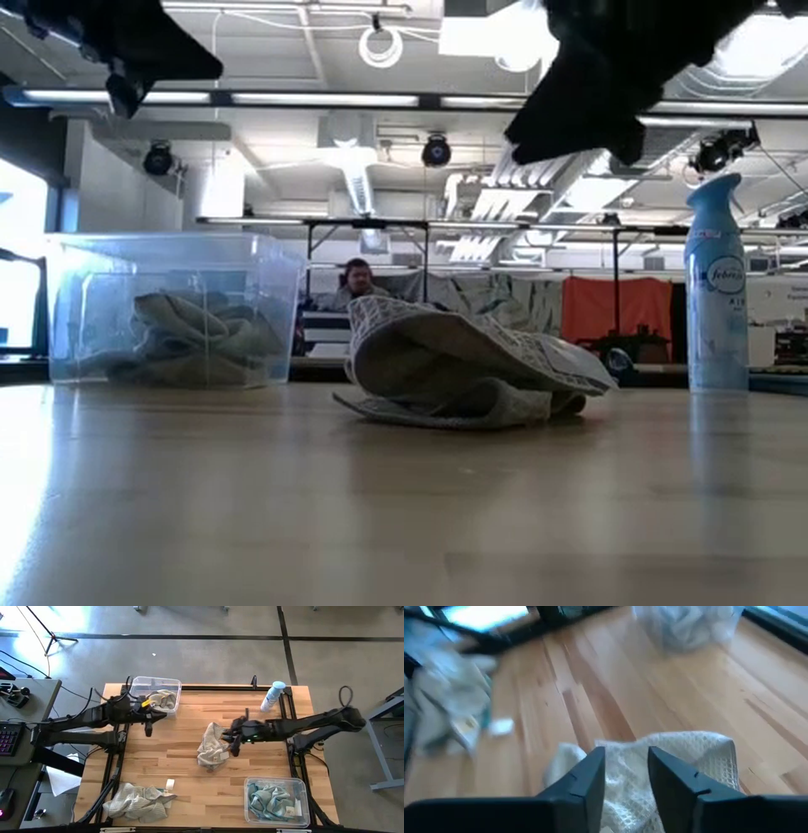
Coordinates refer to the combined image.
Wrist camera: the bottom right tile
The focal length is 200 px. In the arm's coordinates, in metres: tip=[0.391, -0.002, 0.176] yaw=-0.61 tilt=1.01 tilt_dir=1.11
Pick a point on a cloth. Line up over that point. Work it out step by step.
Cloth: pixel (706, 752)
Spot straight below the gripper: (649, 812)
Error right in the image ~ 0.076 m
Error up in the image ~ 0.068 m
Image right, in the arm's axes = (cos(yaw), sin(yaw)) = (cos(-0.61), sin(-0.61)) = (0.820, -0.573)
Image up, in the arm's axes = (-sin(yaw), cos(yaw)) = (0.573, 0.820)
Move = error right * image right + error up * image up = 0.076 * (0.820, -0.573) + 0.068 * (0.573, 0.820) = (0.101, 0.012) m
Target = tip + move = (0.391, -0.002) + (0.101, 0.012) = (0.492, 0.010) m
Distance to move = sqrt(0.101**2 + 0.012**2) = 0.102 m
Lined up before the move (within 0.02 m)? 0.102 >= 0.02, so no
